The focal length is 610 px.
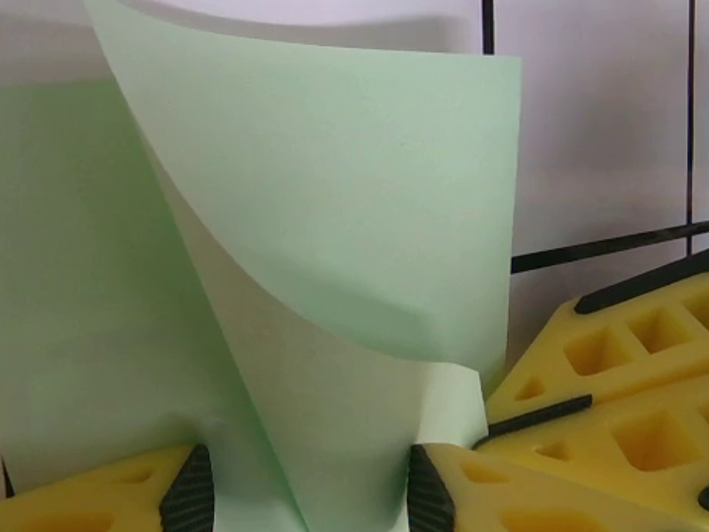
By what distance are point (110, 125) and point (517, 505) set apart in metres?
0.07

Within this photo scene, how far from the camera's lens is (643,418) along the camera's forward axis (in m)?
0.11

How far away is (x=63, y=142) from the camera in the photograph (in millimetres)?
77

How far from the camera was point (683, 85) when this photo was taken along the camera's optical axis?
19.4 cm

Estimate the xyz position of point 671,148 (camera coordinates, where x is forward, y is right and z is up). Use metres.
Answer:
(0.191, 0.095, 0.036)

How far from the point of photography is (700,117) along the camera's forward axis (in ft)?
0.67

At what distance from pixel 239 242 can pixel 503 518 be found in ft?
0.17

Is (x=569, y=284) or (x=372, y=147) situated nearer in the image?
(x=372, y=147)

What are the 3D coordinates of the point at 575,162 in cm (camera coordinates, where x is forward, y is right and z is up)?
(15.8, 5.5, 2.6)

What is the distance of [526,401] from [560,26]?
3.58 inches

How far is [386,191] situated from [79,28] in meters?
0.06

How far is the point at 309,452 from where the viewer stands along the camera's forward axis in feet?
0.32

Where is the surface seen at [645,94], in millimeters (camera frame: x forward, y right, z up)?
(179, 82, 49)

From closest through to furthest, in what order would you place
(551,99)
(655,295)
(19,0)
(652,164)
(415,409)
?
(19,0) < (415,409) < (655,295) < (551,99) < (652,164)

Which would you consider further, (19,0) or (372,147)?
(372,147)

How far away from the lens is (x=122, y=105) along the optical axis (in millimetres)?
82

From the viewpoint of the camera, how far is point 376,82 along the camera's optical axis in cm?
10.9

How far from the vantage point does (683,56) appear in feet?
0.63

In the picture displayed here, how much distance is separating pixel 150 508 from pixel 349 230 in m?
0.06

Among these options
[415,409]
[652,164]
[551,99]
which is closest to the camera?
[415,409]

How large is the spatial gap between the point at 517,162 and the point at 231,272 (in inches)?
3.17

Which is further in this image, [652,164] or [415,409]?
[652,164]

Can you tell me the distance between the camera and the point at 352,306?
4.31 inches
